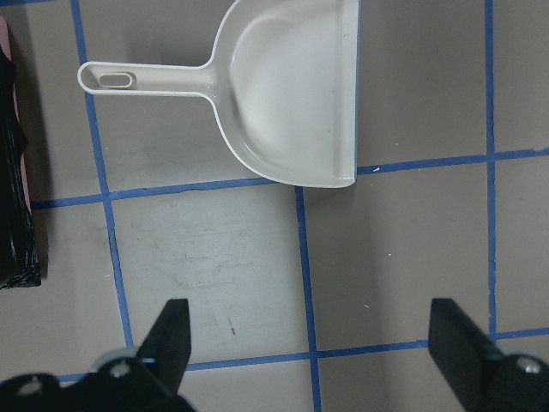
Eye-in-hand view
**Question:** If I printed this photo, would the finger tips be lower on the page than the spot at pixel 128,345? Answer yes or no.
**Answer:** no

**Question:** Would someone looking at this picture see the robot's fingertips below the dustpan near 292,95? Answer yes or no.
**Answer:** yes

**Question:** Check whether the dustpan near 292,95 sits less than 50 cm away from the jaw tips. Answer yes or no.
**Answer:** yes

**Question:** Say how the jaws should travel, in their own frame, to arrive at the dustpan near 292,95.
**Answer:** left: 0.6 cm, up: 10.0 cm and forward: 34.6 cm

